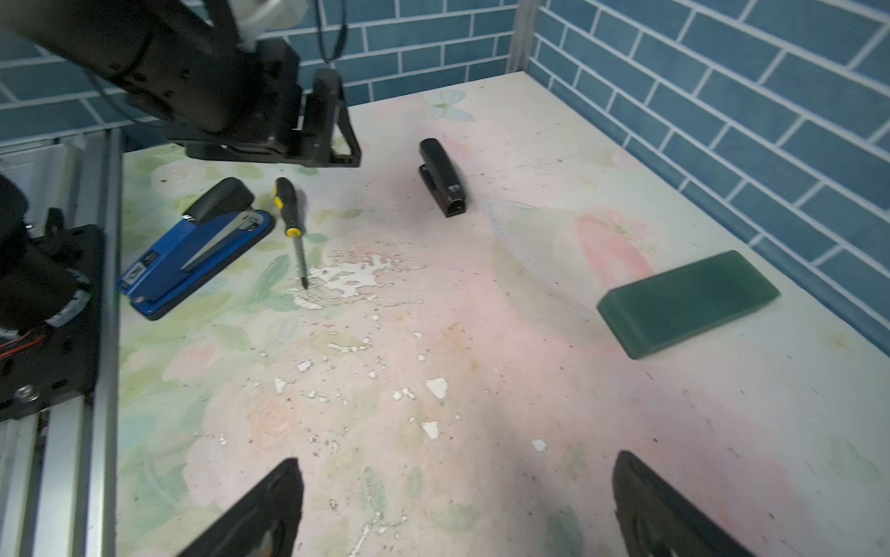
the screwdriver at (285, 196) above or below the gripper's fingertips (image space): Above
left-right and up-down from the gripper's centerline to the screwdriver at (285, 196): Left: 20.5 cm, then up: 0.8 cm
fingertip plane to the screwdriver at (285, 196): 34.2 cm
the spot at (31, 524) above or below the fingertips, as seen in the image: Below
